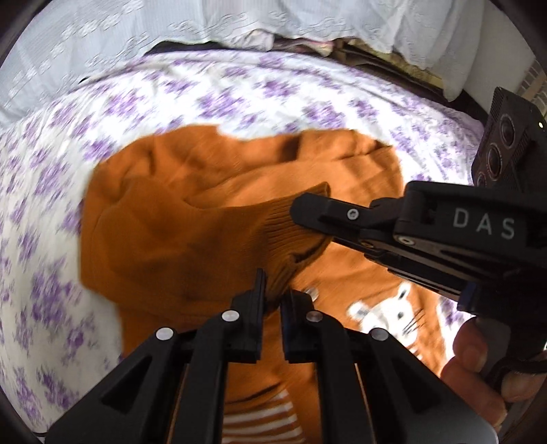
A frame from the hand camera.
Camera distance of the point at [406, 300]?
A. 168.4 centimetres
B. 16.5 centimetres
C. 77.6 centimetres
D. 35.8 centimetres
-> B
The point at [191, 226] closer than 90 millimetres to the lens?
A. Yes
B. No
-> B
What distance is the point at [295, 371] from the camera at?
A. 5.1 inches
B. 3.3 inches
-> A
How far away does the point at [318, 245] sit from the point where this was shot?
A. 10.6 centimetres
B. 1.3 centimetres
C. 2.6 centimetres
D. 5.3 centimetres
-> A
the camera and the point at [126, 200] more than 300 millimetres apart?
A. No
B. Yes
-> A
